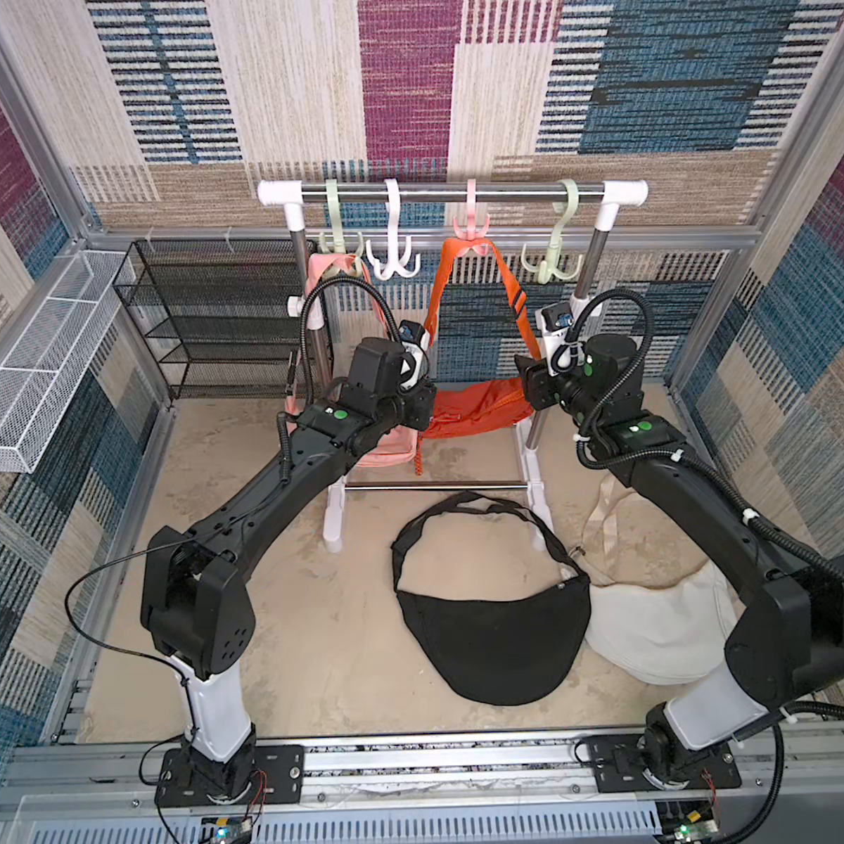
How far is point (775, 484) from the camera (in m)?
0.953
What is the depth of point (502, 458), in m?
1.100
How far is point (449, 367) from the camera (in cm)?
123.3
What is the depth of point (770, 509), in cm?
96.4
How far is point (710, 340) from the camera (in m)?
1.131
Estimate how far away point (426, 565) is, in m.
0.969
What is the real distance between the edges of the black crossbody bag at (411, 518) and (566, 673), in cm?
35.7
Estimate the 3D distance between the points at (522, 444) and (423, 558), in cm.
30.6
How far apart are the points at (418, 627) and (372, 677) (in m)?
0.105
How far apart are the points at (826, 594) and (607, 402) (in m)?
0.270
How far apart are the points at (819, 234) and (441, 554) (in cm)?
79.5
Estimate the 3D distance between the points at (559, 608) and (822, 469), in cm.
46.9
